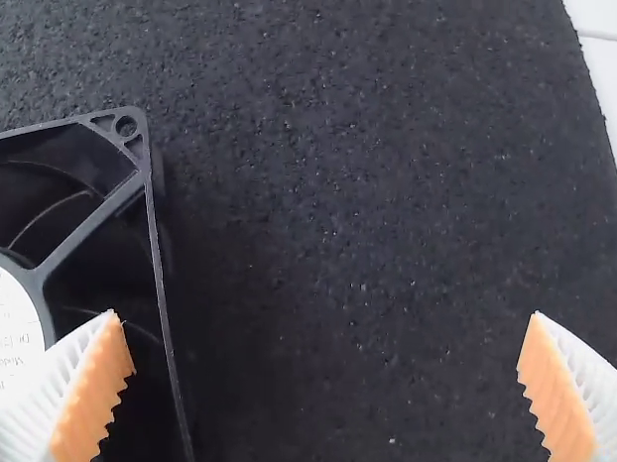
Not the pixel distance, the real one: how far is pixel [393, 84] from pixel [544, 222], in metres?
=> Close to 0.065m.
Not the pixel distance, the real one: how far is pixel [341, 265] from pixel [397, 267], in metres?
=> Close to 0.016m.
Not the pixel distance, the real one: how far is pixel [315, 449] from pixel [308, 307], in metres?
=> Close to 0.039m.
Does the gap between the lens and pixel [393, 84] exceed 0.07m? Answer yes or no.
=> yes
